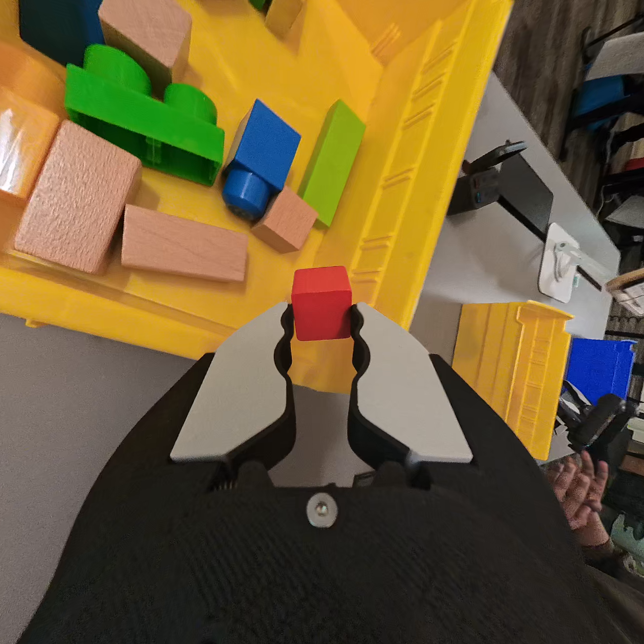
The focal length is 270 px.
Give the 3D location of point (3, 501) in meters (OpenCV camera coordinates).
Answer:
(-0.166, 0.094, 0.141)

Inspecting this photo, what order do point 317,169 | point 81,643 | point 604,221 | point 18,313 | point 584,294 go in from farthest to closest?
point 604,221, point 584,294, point 317,169, point 18,313, point 81,643

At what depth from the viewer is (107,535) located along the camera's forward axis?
1.96 inches

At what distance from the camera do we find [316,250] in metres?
0.220

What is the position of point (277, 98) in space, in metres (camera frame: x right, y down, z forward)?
(-0.031, -0.157, 0.190)

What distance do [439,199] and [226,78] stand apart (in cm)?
15.4

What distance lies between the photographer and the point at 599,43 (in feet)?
7.375

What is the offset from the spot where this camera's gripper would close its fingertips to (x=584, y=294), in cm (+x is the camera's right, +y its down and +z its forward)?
(81.3, -7.7, 69.1)

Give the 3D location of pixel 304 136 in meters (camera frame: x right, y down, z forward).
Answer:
(-0.013, -0.140, 0.204)

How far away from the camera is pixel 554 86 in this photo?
2000 millimetres

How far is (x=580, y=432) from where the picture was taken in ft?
1.722

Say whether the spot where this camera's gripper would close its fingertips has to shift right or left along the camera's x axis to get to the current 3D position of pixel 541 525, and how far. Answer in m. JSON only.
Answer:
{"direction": "right", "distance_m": 0.041}

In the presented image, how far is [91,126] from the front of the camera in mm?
129

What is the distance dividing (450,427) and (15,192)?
0.178 metres

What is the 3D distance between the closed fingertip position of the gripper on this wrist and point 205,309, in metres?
0.086

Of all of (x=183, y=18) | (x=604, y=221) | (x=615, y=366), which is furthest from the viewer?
(x=604, y=221)

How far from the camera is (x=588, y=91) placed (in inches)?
83.74

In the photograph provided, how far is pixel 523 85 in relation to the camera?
5.776 feet

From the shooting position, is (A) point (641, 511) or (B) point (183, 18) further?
(A) point (641, 511)

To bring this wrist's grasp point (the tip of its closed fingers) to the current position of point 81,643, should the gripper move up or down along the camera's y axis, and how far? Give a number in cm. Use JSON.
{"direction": "down", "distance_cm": 5.1}

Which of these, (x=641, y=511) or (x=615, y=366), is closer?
(x=615, y=366)

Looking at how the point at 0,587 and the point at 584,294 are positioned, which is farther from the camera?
the point at 584,294

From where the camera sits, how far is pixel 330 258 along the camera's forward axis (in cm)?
20.5

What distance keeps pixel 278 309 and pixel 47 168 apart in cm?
11.3

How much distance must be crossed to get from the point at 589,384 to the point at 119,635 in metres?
1.088

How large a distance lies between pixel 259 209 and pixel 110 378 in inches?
5.29

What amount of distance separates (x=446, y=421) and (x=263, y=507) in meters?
0.049
